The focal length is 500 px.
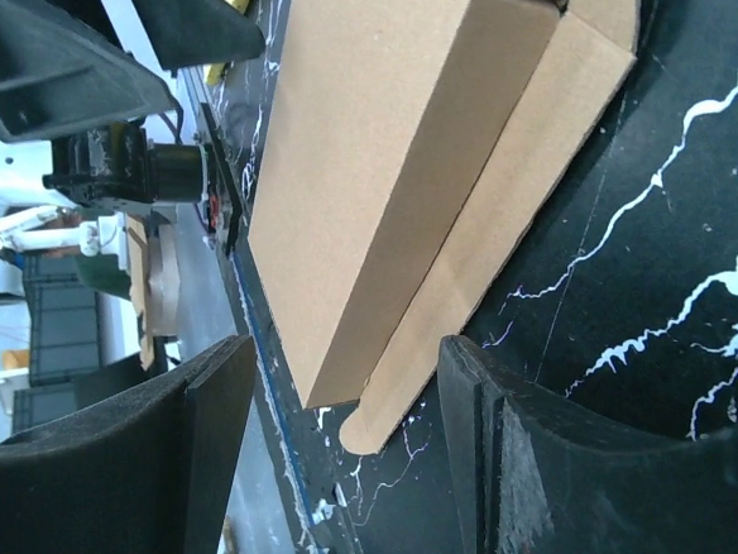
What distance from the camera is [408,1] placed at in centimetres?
14.5

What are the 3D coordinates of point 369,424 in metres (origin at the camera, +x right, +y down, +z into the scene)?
(0.000, 0.074, 0.248)

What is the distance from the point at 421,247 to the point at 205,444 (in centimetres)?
10.7

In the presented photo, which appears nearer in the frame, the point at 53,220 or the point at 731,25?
the point at 731,25

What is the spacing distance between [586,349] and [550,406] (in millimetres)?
57

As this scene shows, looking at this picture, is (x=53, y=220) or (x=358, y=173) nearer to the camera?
(x=358, y=173)

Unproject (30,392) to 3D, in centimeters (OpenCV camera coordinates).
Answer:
(-151.8, 52.0, 220.7)

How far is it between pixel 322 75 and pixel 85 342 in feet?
8.712

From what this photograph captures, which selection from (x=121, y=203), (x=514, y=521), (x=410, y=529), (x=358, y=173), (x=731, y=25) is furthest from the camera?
(x=121, y=203)

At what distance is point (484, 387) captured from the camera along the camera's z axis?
0.099 m

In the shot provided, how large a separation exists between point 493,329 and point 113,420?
4.84 inches

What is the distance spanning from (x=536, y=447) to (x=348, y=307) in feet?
0.434

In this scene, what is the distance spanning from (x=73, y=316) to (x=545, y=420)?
286.4 centimetres

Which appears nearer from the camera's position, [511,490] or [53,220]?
[511,490]

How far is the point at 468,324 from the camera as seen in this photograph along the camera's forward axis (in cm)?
18.0

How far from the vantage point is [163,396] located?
0.091 m

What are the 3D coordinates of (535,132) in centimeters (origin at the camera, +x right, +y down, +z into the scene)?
(4.8, -4.2, 14.3)

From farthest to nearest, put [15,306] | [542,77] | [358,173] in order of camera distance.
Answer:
[15,306], [358,173], [542,77]

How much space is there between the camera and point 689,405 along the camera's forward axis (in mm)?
112

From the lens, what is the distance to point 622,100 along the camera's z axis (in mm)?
123

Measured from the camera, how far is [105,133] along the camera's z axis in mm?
462

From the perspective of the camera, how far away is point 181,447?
92 mm

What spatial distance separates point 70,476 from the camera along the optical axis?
0.057 m
